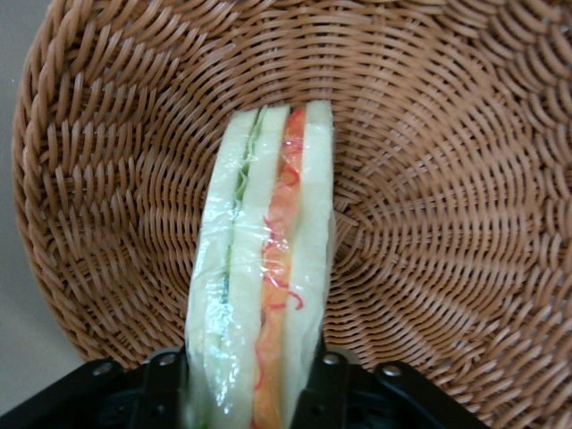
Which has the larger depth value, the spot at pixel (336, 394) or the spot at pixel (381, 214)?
the spot at pixel (381, 214)
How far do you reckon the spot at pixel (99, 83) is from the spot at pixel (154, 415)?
14.1 centimeters
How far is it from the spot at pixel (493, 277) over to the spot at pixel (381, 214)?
6.9 centimeters
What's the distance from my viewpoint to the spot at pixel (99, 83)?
15.6 centimeters
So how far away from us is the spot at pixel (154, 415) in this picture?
8.5 centimeters
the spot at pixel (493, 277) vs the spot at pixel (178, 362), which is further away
the spot at pixel (493, 277)
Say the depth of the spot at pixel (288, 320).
11.0 centimeters
